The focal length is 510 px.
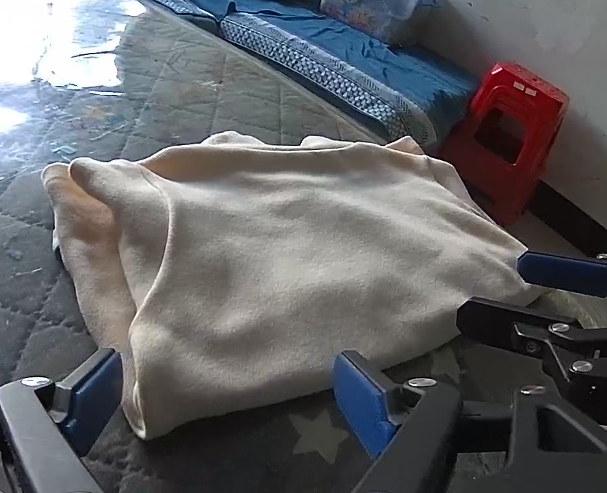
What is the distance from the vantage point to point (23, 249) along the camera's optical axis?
0.704 feet

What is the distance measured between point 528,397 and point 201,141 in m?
0.286

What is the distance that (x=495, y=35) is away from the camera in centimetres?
174.0

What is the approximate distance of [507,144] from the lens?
162.8 cm

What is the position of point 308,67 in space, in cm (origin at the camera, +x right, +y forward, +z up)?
(2.7, 148.2, 54.0)

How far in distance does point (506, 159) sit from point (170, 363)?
5.572 ft

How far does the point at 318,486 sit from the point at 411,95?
1397 mm

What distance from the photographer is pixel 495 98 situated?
1.531 meters

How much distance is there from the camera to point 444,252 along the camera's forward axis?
0.279 m

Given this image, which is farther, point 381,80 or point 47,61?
point 381,80

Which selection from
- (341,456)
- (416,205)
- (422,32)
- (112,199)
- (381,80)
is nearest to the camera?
(341,456)

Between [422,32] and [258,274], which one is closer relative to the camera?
[258,274]

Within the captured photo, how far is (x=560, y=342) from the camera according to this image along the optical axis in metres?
0.172

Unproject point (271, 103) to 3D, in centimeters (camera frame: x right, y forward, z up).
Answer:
(-2.5, 41.1, 11.8)

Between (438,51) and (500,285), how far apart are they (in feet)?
6.179

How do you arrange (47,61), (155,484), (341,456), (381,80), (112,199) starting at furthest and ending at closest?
(381,80) → (47,61) → (112,199) → (341,456) → (155,484)

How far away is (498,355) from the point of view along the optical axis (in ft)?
0.871

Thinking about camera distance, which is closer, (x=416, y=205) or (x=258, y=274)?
(x=258, y=274)

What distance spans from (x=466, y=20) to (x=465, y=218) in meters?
1.796

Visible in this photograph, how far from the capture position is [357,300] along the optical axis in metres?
0.234

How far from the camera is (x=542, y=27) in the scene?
1606 millimetres

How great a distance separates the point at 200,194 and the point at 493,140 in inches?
63.40

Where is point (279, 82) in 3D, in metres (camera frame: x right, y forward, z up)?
(-0.020, 0.452, 0.150)
